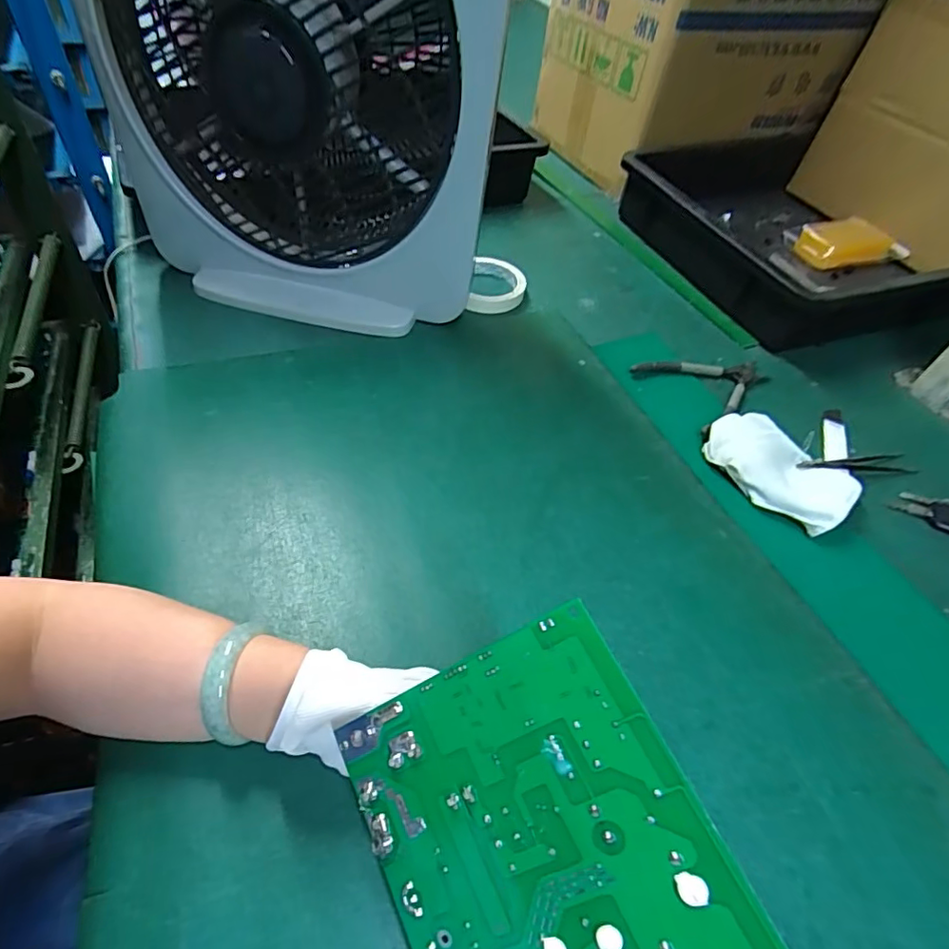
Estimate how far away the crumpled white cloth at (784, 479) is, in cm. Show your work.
Edge pixels: (710, 424), (846, 518)
Actual size ≈ 15.1 cm
Size in pixels = √((846 - 710)² + (518 - 424)²) = 165 px
Focal length ≈ 540 px
Depth = focal length · actual size / size in pixels = 540 · 15.1 / 165 = 49.4 cm
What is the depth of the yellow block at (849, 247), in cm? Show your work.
Edge pixels: (792, 252), (891, 238)
Actual size ≈ 13.6 cm
Size in pixels = √((891 - 792)² + (252 - 238)²) = 100 px
Depth = focal length · actual size / size in pixels = 540 · 13.6 / 100 = 73.4 cm
